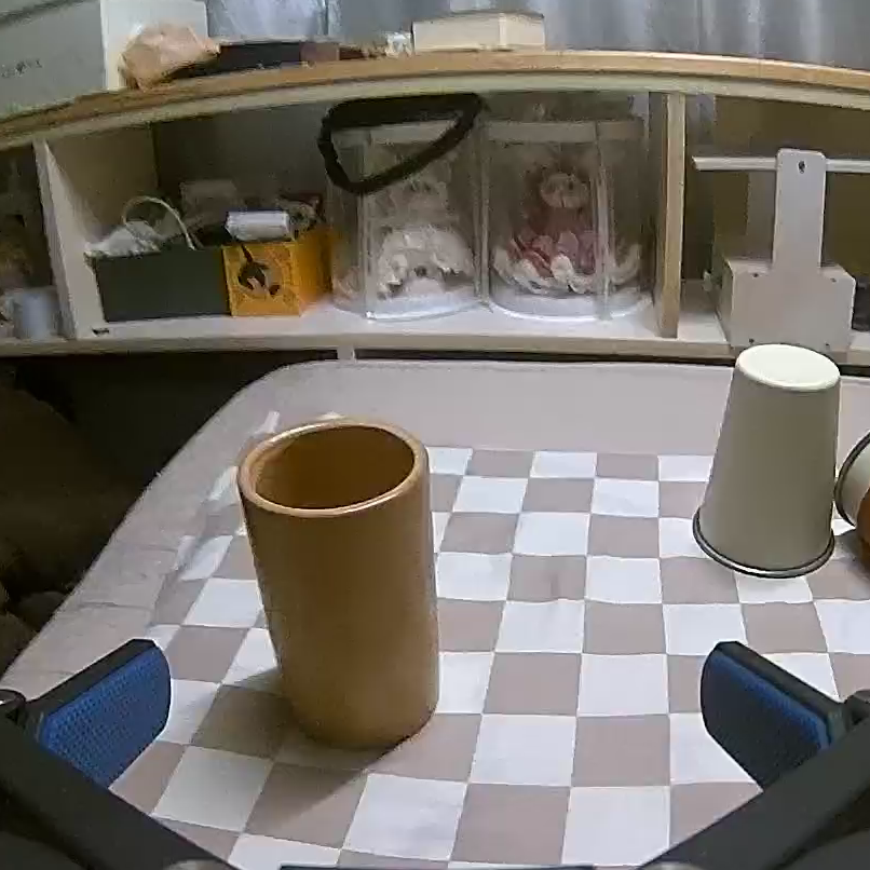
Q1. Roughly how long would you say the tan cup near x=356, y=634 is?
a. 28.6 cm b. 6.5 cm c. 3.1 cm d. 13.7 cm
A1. d

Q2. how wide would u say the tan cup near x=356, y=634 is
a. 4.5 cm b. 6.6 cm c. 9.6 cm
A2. b

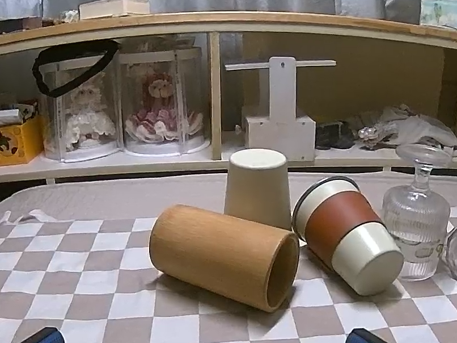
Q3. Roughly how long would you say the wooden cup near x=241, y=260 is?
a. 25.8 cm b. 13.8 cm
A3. b

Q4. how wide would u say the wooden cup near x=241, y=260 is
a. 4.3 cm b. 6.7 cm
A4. b

